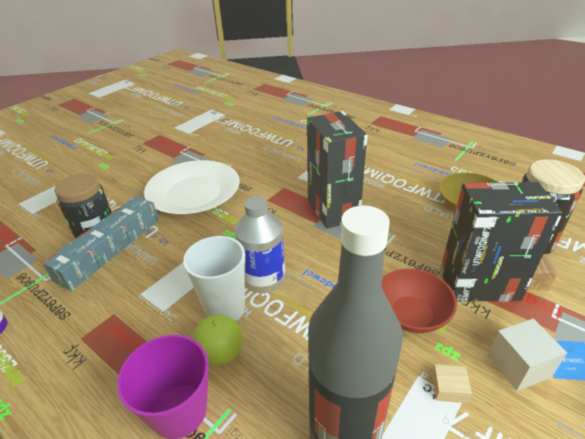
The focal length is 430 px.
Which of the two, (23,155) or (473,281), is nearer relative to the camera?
(473,281)

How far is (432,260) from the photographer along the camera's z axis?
0.666m

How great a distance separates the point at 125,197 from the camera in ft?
2.710

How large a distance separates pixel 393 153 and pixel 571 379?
0.544 metres

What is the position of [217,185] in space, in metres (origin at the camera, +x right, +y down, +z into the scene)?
(-0.148, -0.067, 0.840)

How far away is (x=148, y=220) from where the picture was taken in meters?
0.741

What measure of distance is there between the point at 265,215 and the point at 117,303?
257mm

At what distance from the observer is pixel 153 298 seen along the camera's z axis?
0.624m

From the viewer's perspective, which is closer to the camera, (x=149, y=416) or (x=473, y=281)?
(x=149, y=416)

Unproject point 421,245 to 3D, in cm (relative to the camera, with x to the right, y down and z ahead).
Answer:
(21.0, 4.2, 69.3)

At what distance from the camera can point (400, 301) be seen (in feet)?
1.967

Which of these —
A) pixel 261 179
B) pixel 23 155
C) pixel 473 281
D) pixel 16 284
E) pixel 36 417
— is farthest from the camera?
pixel 23 155

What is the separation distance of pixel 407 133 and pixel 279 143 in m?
0.296

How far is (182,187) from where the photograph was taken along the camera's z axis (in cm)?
83.7

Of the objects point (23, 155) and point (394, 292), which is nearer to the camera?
point (394, 292)

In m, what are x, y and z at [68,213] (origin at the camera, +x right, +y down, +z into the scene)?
(-0.357, -0.009, 0.681)

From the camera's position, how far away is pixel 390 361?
1.058ft

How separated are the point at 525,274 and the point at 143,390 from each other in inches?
19.49

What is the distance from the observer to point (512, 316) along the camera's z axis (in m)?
0.578

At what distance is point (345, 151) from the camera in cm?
64.7

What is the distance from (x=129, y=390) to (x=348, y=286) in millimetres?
291

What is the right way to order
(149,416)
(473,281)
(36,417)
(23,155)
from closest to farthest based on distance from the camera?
(149,416) → (36,417) → (473,281) → (23,155)

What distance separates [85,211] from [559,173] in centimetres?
71.5
